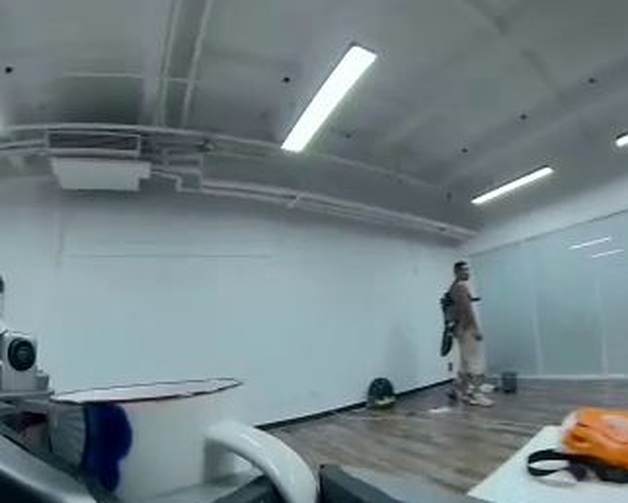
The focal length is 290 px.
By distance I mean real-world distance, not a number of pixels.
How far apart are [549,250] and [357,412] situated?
3.853 meters

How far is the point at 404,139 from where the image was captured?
4253 millimetres

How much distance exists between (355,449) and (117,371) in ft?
8.212

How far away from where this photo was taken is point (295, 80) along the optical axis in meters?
3.095

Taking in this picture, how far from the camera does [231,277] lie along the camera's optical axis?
344.6 centimetres

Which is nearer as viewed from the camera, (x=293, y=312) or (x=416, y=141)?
(x=293, y=312)

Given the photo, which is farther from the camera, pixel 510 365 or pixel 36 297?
pixel 510 365

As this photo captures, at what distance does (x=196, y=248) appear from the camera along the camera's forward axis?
3.355m

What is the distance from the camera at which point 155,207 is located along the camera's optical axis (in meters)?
3.263

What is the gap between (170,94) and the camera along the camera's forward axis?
272.4 cm

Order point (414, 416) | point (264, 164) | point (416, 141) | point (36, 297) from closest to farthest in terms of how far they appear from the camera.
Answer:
point (36, 297), point (414, 416), point (264, 164), point (416, 141)

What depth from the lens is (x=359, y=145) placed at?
4337mm

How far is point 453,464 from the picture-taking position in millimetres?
1685

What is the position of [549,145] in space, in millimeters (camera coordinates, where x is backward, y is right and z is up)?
(-3931, 3582, 1802)

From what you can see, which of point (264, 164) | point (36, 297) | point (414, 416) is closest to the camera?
point (36, 297)

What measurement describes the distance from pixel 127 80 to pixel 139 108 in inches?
14.77

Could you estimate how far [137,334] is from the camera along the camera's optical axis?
2.728 metres

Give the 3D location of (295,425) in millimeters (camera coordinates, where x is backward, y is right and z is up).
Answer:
(-3113, -219, -2074)

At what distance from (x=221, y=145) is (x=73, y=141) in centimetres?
148.5

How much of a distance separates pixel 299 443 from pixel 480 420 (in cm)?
192.9

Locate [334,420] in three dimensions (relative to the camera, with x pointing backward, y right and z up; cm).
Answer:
(-323.8, 26.7, -206.5)

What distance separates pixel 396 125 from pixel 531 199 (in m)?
2.613
